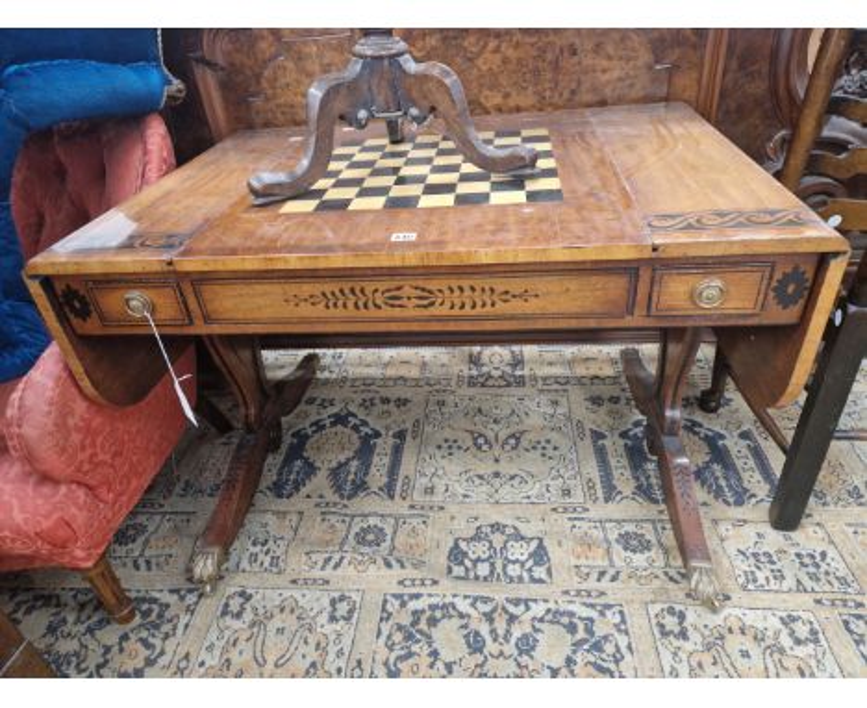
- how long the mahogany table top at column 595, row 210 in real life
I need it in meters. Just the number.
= 0.927
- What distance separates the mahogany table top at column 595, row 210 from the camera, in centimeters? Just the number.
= 85.6
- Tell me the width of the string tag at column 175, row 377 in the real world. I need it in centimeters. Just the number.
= 2.4
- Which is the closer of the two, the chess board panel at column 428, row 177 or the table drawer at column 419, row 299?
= table drawer
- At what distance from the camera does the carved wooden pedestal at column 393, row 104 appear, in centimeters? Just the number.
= 96.2
